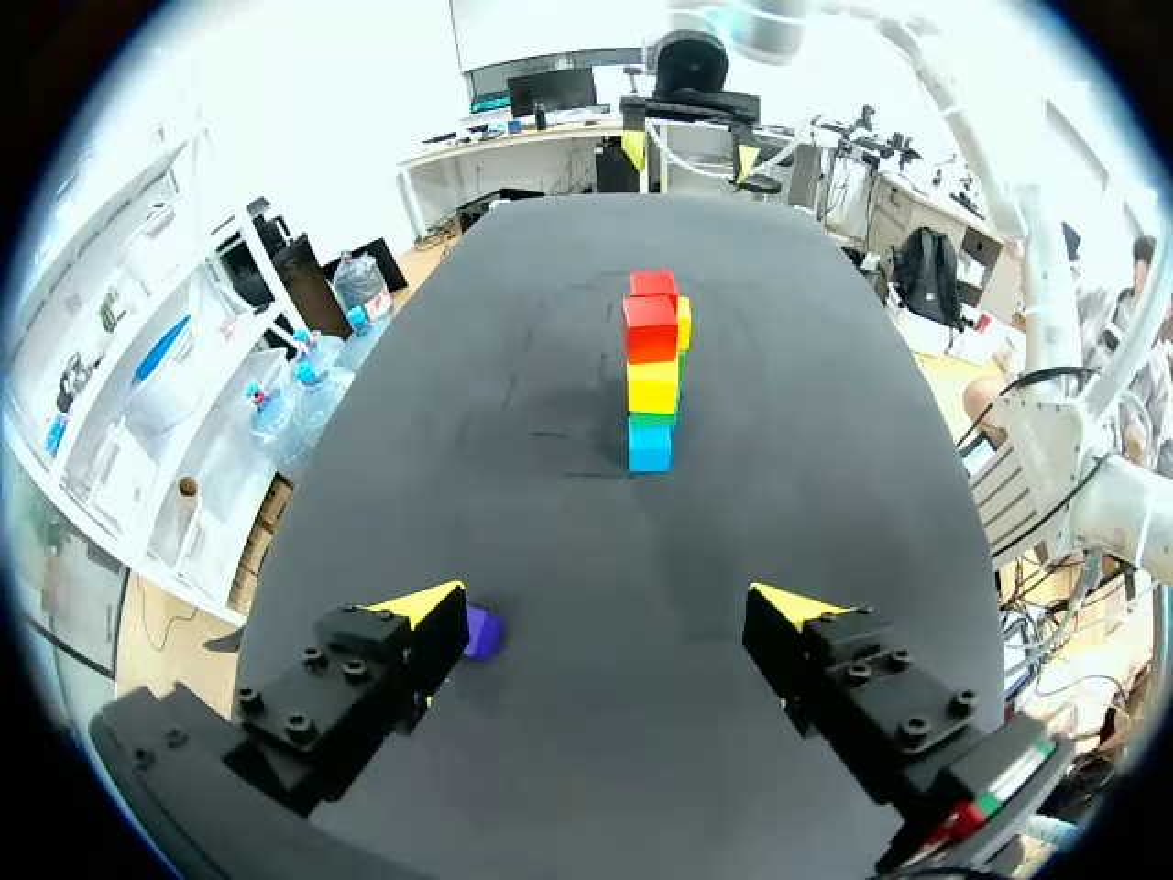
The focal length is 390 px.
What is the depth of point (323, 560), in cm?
25.7
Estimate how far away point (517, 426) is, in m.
0.327
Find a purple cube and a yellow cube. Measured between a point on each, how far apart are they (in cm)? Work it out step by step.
Purple cube: at (486, 627), depth ≈ 20.7 cm
Yellow cube: at (653, 384), depth ≈ 23.0 cm
Difference across the image ≈ 17.8 cm
Depth difference = 23.0 - 20.7 = 2.3 cm
Total distance = √(difference across the image² + depth difference²) = √(17.8² + 2.3²) = 17.9 cm
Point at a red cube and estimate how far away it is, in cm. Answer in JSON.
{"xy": [649, 316], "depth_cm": 21.5}
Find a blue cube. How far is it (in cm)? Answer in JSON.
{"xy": [649, 440], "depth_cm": 27.2}
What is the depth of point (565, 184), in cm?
263.3
